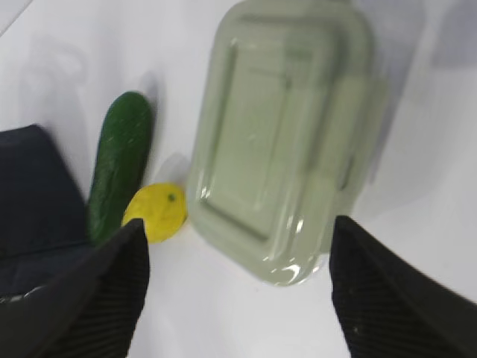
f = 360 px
> Give the lateral move that would center the gripper on the lunch box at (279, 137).
Roughly 0.9 inches right.
> Determine, in the wrist camera frame, whether the TCP must shift up or down to point straight at the lunch box.
The gripper should go up.
> Along the viewing direction, how far away is the lunch box?
Approximately 7.2 inches.
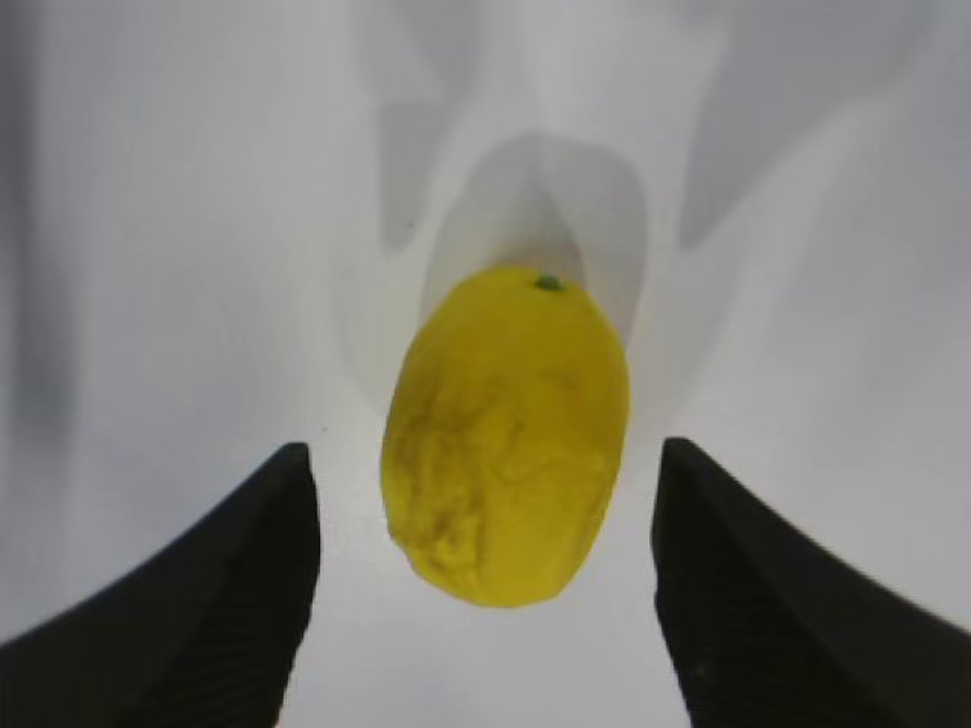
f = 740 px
> Give the lateral move that would center the gripper on the lemon at (510, 442).
Roughly 0.2 inches right.
> Along the viewing direction, how far away is the lemon at (510, 442)?
Approximately 5.0 inches.
